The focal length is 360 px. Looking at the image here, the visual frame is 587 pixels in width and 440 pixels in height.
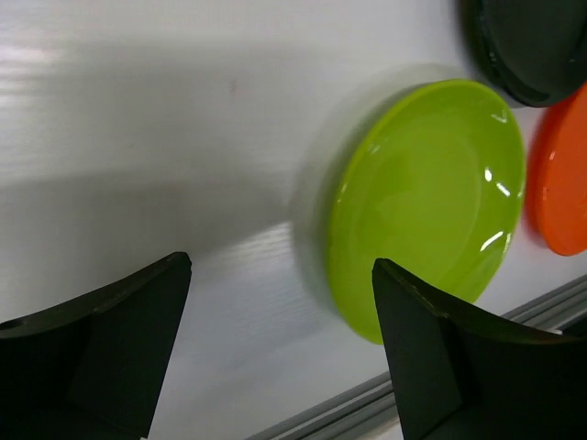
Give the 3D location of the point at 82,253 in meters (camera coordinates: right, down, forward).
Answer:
(-0.076, 0.011, 0.129)

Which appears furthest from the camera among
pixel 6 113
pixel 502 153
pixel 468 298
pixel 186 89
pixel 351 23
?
pixel 468 298

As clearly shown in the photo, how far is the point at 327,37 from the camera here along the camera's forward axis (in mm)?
152

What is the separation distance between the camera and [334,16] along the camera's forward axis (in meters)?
0.150

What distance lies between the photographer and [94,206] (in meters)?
0.127

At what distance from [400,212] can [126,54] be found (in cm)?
14.8

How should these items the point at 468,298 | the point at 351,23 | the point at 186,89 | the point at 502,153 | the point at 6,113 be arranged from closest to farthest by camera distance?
the point at 6,113 < the point at 186,89 < the point at 351,23 < the point at 502,153 < the point at 468,298

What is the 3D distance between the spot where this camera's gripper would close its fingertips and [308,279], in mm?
39

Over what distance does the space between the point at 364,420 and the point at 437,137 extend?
19.4 centimetres

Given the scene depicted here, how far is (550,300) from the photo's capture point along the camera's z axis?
1.104 feet

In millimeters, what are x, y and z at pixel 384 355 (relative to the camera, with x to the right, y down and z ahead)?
(60, 86, 235)

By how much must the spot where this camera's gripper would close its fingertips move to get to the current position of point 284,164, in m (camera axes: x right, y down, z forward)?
(0.002, -0.043, 0.009)

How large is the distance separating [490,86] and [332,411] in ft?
0.721

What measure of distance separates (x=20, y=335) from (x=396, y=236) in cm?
17.6

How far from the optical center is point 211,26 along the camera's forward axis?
12.9 centimetres

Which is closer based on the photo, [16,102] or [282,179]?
[16,102]

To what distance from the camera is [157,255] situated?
143 mm

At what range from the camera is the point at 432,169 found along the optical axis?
20.0 cm

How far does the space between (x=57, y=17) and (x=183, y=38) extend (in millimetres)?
37

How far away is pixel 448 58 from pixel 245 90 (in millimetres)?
116

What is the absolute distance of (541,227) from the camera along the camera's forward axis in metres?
0.263

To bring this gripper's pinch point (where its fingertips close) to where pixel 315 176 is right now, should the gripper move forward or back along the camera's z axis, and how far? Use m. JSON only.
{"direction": "forward", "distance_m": 0.019}

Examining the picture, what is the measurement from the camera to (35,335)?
0.220 feet

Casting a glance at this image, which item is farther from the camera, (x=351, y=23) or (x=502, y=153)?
(x=502, y=153)

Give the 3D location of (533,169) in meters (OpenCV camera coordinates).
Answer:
(0.167, -0.038, 0.248)

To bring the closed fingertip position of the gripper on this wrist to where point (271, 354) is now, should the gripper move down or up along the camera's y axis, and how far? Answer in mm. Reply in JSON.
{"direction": "down", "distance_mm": 51}
